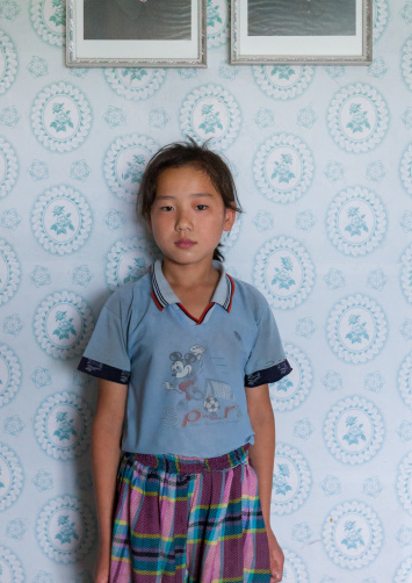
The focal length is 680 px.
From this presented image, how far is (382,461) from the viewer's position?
1.28 metres

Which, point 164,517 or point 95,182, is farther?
point 95,182

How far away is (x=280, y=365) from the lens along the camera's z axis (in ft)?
3.72

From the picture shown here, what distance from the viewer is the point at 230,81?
1.21 metres

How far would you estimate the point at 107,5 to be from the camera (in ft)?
3.87

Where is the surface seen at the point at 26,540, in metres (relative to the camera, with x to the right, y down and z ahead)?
(-0.33, 0.45, 1.26)

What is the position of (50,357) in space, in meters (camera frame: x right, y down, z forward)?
(-0.28, 0.12, 1.24)

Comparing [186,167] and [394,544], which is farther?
[394,544]

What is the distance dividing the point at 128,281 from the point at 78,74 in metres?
0.38

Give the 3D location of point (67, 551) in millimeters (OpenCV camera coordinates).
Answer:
(-252, 471, 1258)

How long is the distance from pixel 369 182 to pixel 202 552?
691 millimetres

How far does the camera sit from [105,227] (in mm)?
1229

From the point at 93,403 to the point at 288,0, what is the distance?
800 millimetres

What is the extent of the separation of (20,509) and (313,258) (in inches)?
27.7

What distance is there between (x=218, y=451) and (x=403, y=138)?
0.65 m

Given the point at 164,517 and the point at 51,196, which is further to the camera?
the point at 51,196

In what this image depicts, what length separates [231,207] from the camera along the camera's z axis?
3.69 feet

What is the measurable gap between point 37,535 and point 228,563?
398 mm

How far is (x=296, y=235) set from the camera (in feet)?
4.08

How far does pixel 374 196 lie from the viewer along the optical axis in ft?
4.09

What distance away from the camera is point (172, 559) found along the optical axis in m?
1.04
